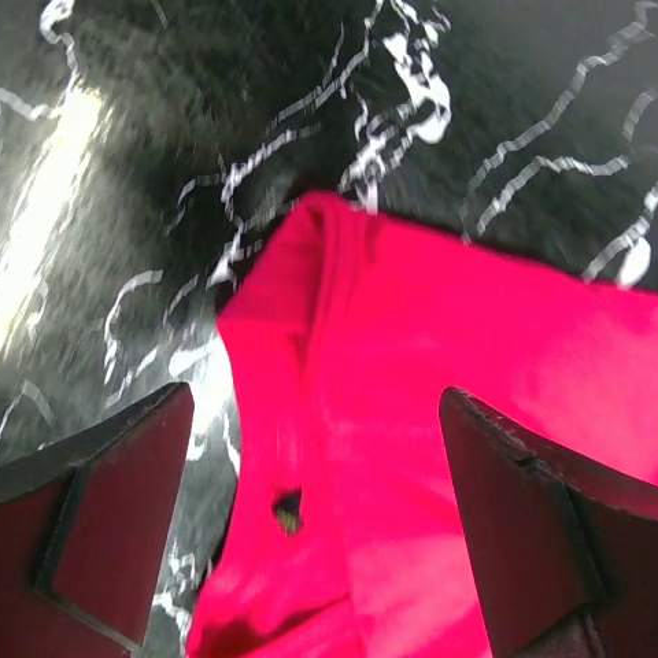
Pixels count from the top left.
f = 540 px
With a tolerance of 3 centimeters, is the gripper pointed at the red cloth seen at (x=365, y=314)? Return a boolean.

true

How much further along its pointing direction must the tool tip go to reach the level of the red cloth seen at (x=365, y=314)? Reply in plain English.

Projected onto the approach axis, the distance from the fingertips to the red cloth seen at (x=365, y=314) comes to 0.036 meters.

